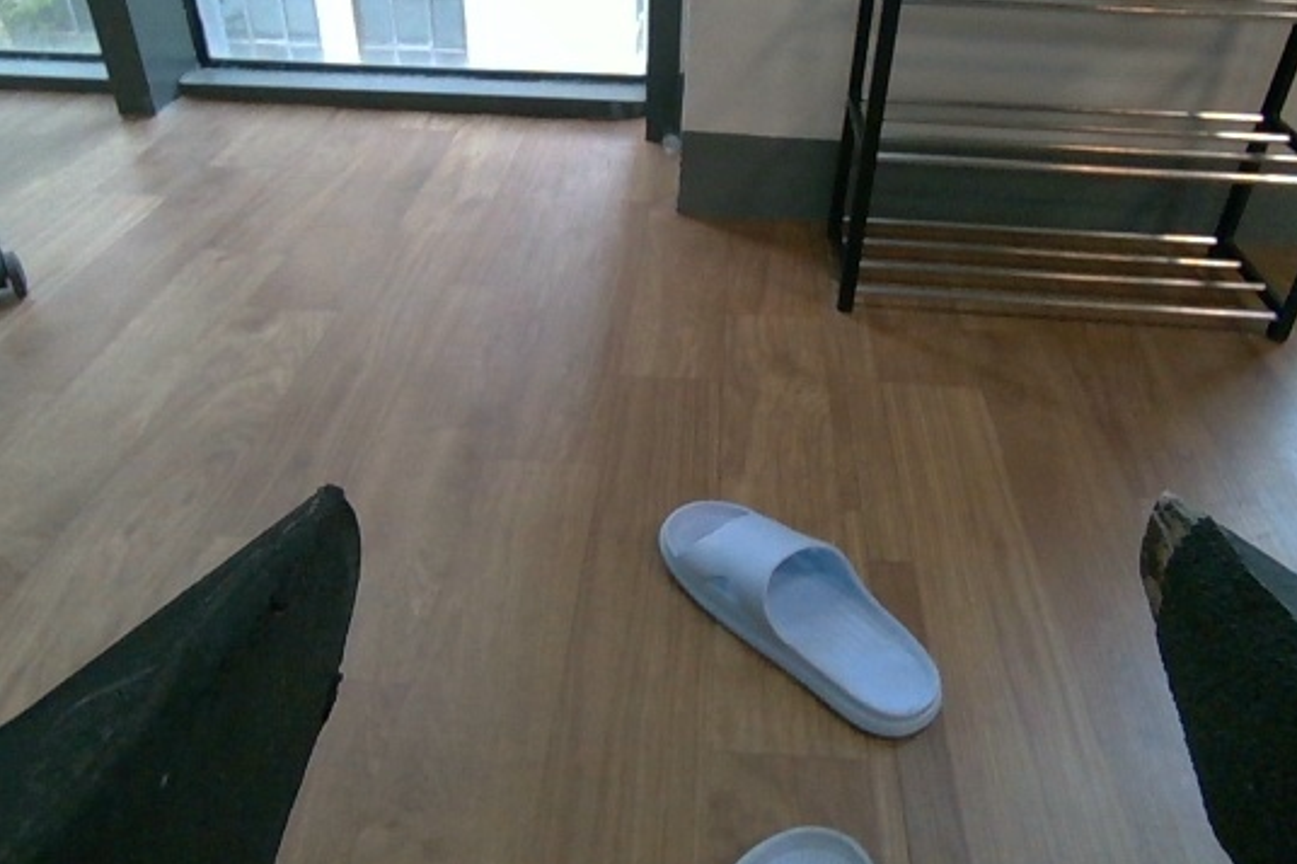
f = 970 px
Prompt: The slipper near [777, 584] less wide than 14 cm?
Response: Yes

